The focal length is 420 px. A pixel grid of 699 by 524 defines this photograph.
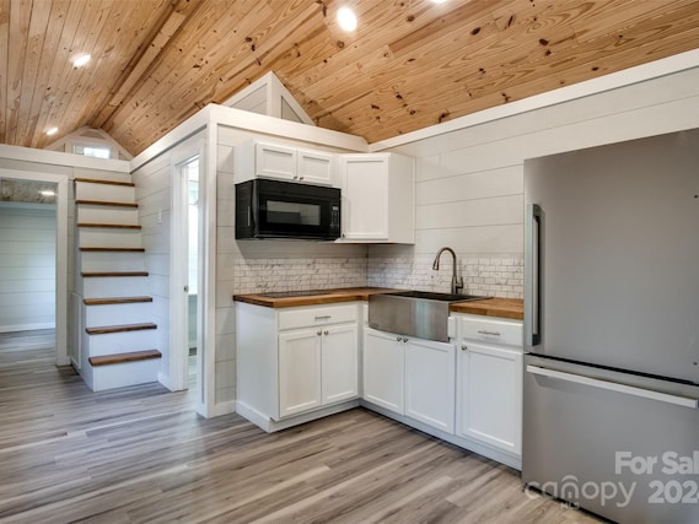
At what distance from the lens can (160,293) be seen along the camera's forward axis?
13.4 feet

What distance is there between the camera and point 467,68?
275 centimetres

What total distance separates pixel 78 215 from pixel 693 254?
17.2ft

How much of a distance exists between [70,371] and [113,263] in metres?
1.23

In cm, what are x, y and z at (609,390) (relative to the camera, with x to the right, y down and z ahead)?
(115, 57, 186)

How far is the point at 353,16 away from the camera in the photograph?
2734 mm

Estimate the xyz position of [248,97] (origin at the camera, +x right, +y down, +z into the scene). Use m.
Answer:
(-0.92, -1.50, 3.80)

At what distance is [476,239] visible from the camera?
10.3ft

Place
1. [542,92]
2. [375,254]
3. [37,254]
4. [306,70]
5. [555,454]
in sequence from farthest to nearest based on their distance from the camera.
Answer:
[37,254] → [375,254] → [306,70] → [542,92] → [555,454]

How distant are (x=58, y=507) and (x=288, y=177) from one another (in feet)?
7.60

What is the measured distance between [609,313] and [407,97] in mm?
2153

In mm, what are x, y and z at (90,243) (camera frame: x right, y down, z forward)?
(-2777, -199, 4480)

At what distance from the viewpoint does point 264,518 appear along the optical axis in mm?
1935

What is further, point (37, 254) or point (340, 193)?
point (37, 254)

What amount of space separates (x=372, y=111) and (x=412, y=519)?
9.64 feet

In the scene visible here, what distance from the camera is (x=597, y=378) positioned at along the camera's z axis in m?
1.89

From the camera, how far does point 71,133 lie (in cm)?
599

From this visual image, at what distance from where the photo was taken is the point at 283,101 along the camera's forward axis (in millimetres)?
3670

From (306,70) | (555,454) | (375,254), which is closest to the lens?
(555,454)

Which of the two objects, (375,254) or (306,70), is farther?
(375,254)

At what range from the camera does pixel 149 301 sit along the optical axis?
431 cm

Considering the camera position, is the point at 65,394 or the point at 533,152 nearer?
the point at 533,152

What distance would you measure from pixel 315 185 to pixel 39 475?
247 cm
